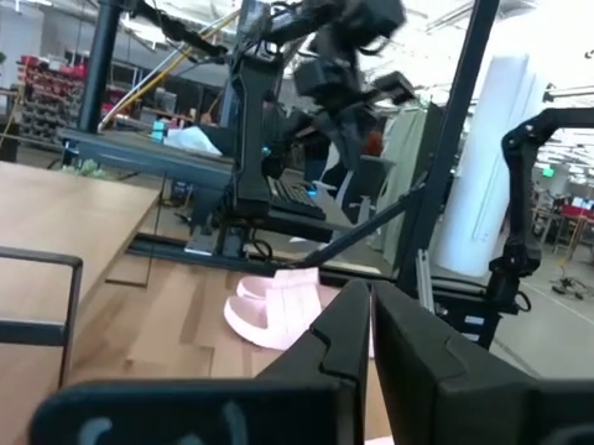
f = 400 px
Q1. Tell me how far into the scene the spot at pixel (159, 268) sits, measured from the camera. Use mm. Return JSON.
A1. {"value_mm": 675}

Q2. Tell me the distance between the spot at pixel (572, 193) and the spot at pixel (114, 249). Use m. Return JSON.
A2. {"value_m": 4.732}

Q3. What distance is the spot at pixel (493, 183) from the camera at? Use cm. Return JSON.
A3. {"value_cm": 347.5}

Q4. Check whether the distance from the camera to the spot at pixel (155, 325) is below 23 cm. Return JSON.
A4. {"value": false}

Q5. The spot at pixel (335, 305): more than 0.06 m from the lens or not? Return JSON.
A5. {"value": true}

